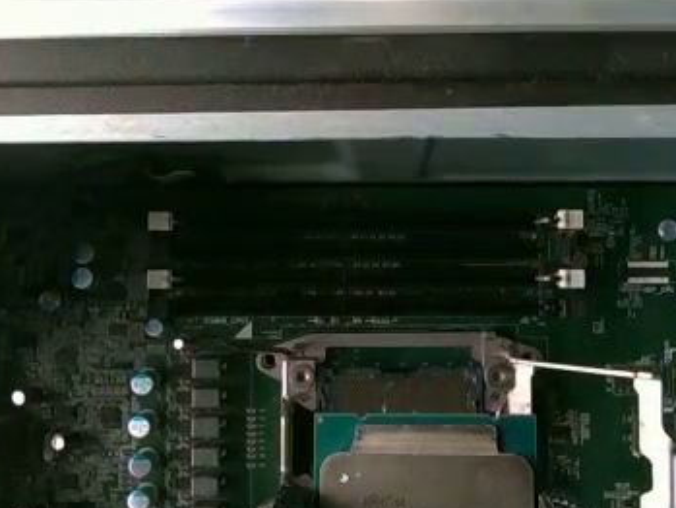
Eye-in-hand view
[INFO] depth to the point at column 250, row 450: 28.2 cm
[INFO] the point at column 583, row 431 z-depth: 27.4 cm
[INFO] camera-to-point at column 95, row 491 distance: 28.6 cm
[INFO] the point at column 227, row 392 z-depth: 28.3 cm
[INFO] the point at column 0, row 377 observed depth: 29.0 cm
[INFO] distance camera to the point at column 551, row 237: 26.8 cm
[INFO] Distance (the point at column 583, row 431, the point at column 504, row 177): 9.6 cm
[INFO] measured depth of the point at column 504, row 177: 27.4 cm
